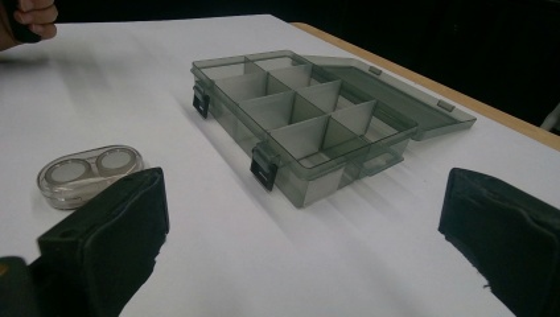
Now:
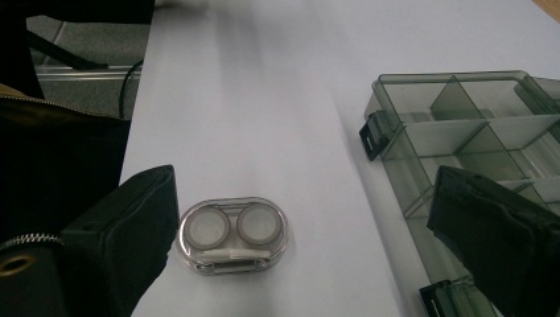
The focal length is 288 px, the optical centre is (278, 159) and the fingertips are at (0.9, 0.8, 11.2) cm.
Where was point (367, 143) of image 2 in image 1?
[199, 108]
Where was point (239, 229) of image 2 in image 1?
[98, 166]
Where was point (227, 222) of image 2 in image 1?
[87, 165]
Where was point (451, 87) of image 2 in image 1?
[249, 66]
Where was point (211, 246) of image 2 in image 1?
[72, 180]
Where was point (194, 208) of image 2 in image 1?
[54, 162]
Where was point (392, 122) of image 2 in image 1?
[207, 83]
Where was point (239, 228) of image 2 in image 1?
[98, 166]
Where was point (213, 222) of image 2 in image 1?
[73, 167]
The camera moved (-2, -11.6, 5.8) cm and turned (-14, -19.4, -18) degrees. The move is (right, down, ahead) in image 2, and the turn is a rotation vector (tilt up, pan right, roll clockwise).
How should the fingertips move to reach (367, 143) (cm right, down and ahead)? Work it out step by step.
In image 1: (199, 108)
Lens distortion: small
Without the rotation = (199, 108) rotated by (14, 19.4, 18) degrees = (327, 25)
Disparity in y = 25 - 143 = -118 px
Pixels from centre = 25 - 159 = -134 px
Depth = (focal length * move down - pixels from centre * move ahead) / disparity = (288 * (-11.6) - (-134) * 5.8) / (-118) = (-3340.8 - (-777.2)) / (-118) = -2563.6 / (-118) = 21.7 cm
Right of the camera = (x - centre x) * depth / focal length = (367 - 278) * 21.7 / 288 = 6.7 cm
Down from the camera = (y - centre y) * depth / focal length = (143 - 159) * 21.7 / 288 = -1.2 cm
From the fingertips = (right, down, depth) - fingertips = (6.7, -1.2, 21.7) - (0.9, 0.8, 11.2) = (5.8, -2.0, 10.5) cm
Between the fingers? no
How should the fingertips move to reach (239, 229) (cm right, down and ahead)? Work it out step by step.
In image 1: (98, 166)
Lens distortion: small
Without the rotation = (98, 166) rotated by (14, 19.4, 18) degrees = (224, 62)
Disparity in y = 62 - 229 = -167 px
Pixels from centre = 62 - 159 = -97 px
Depth = (focal length * move down - pixels from centre * move ahead) / disparity = (288 * (-11.6) - (-97) * 5.8) / (-167) = (-3340.8 - (-562.6)) / (-167) = -2778.2 / (-167) = 16.6 cm
Right of the camera = (x - centre x) * depth / focal length = (239 - 278) * 16.6 / 288 = -2.2 cm
Down from the camera = (y - centre y) * depth / focal length = (229 - 159) * 16.6 / 288 = 4.0 cm
From the fingertips = (right, down, depth) - fingertips = (-2.2, 4.0, 16.6) - (0.9, 0.8, 11.2) = (-3.1, 3.2, 5.4) cm
Between the fingers? no
